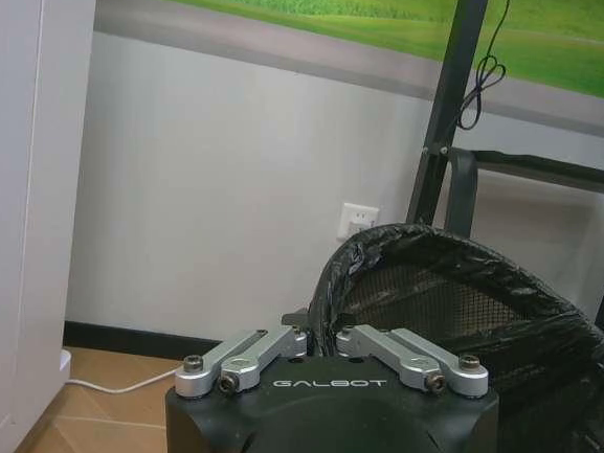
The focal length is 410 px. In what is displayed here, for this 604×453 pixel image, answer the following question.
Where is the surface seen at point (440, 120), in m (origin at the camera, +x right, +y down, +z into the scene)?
(0.261, -0.200, 0.780)

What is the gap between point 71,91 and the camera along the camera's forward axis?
0.555m

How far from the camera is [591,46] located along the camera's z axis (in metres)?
0.922

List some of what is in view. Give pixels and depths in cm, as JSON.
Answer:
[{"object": "trash bin", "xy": [462, 303], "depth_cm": 28.9}]

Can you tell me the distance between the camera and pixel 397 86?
0.894 m

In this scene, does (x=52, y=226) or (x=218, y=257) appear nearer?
(x=52, y=226)

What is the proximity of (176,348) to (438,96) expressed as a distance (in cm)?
78.3

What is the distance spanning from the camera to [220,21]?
83.0cm

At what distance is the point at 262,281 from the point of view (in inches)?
37.31

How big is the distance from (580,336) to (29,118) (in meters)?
0.555

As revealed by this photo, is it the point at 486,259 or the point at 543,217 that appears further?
the point at 543,217

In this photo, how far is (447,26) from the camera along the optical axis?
0.881 m

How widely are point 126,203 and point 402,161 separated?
61.4 centimetres

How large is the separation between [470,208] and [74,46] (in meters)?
0.633

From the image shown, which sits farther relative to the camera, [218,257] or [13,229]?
[218,257]

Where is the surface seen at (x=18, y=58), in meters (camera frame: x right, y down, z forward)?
(-0.290, -0.173, 0.413)

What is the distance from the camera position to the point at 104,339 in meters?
0.926

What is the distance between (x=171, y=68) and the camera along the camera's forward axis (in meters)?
0.837
